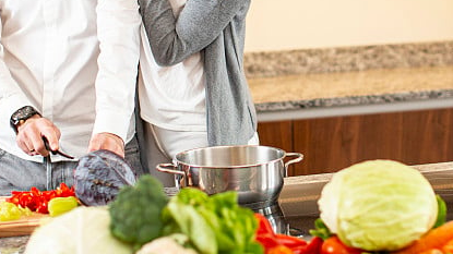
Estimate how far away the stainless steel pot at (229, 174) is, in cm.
183.8
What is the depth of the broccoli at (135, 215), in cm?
129.7
